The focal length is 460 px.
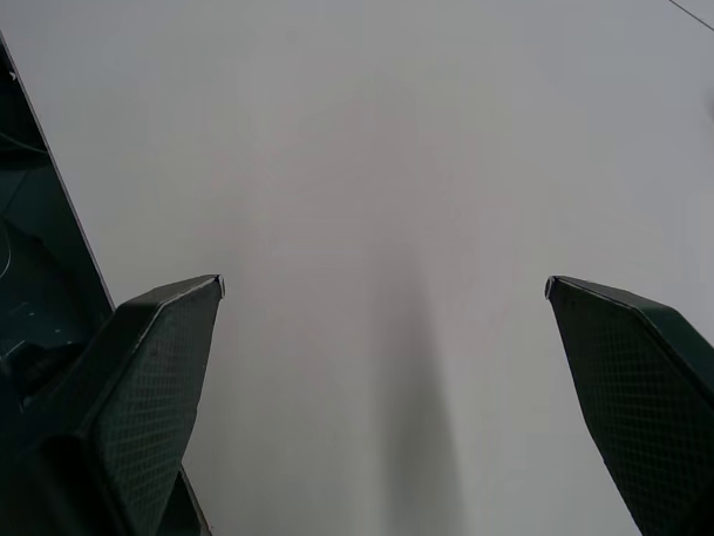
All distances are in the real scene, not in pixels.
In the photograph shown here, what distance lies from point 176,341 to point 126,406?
0.02m

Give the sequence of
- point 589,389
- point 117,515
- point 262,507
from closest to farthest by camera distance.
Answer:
point 117,515 < point 589,389 < point 262,507

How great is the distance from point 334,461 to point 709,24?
40.0 cm

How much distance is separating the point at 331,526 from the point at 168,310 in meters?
0.09

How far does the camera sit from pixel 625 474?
72 mm

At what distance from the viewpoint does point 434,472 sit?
0.14m

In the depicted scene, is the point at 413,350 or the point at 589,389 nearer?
the point at 589,389

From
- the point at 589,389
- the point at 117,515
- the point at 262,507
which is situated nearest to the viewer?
the point at 117,515

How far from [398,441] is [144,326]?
0.10 meters

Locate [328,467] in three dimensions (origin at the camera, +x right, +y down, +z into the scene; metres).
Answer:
(-0.008, 0.057, 0.133)

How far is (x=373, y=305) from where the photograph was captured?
0.539ft

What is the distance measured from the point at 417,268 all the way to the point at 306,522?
9.3 centimetres

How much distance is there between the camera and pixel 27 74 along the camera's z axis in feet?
0.68

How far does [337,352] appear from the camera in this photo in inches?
6.01

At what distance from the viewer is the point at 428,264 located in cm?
17.7

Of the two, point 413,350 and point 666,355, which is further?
point 413,350

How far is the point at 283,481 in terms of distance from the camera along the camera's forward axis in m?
0.13

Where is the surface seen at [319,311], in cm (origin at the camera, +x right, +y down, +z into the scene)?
(-1.3, 1.5, 15.9)

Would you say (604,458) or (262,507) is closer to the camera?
(604,458)

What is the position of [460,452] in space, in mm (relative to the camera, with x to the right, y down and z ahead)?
(31, 56, 142)

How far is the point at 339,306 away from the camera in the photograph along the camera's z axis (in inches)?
6.36

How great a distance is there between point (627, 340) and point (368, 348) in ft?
0.31

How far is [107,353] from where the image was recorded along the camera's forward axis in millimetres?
62
